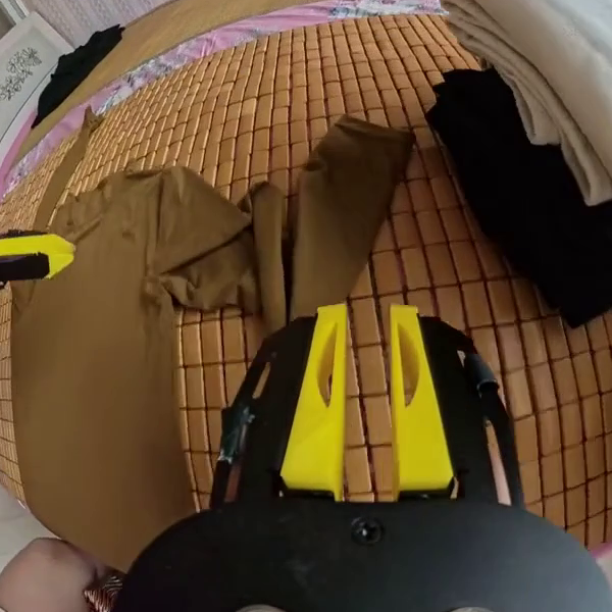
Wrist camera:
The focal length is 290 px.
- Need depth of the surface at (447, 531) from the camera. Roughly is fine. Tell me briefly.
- That's 0.04 m.
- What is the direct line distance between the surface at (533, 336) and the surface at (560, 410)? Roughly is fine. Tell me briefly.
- Best guess: 0.08 m.
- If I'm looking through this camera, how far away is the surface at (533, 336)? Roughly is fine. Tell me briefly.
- Roughly 0.20 m.
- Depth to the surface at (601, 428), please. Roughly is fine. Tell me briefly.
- It's about 0.16 m away.
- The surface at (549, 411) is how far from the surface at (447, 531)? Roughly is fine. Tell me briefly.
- About 0.24 m apart.
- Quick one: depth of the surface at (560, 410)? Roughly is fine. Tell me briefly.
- Roughly 0.18 m.
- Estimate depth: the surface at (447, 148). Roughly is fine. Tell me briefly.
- It's roughly 0.26 m from the lens.
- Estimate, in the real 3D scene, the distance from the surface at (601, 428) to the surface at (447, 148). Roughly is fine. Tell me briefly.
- Roughly 0.34 m.
